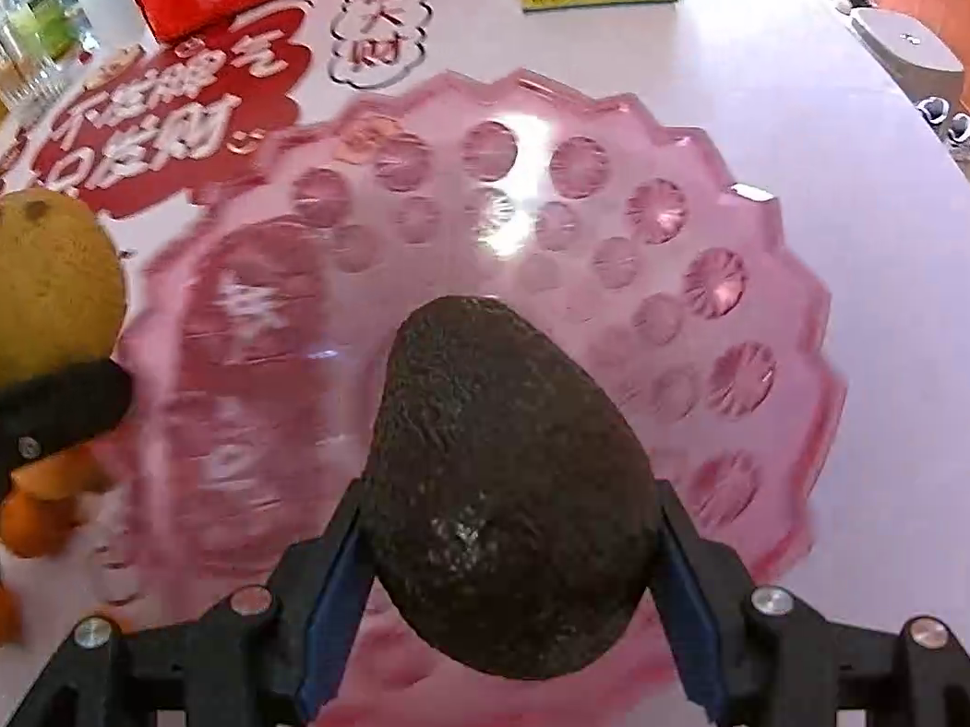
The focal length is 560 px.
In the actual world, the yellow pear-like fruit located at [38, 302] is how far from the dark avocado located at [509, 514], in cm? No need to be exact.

The estimated distance from the dark avocado located at [509, 514] to the yellow pear-like fruit located at [38, 302] is 11 cm.

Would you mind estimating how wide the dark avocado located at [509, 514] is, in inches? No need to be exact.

The width across the dark avocado located at [509, 514] works out to 2 in.

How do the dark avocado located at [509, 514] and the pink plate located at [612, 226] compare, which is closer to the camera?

Comparing the dark avocado located at [509, 514] and the pink plate located at [612, 226], the smaller distance from the camera belongs to the dark avocado.

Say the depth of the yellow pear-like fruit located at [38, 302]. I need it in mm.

From the lens, the yellow pear-like fruit located at [38, 302] is about 95 mm away.

